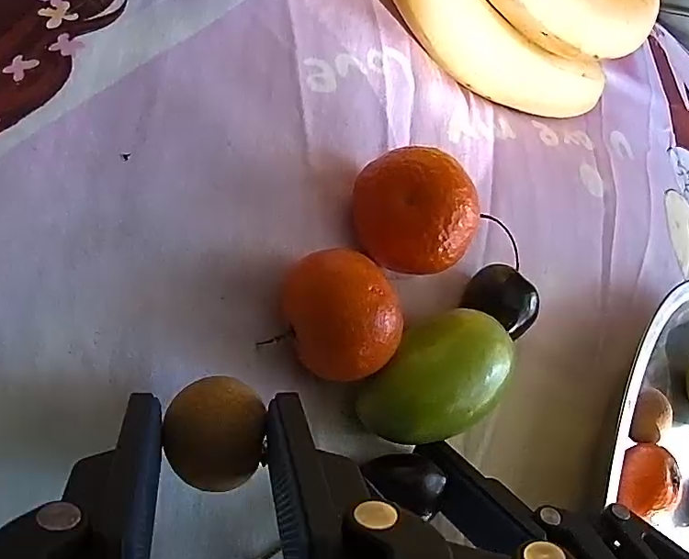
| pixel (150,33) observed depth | 166mm |
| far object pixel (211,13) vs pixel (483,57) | pixel (483,57) |
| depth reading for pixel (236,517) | 140mm |
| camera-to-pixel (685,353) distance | 268mm |
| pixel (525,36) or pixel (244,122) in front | pixel (244,122) |
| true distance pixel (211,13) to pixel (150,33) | 26mm |
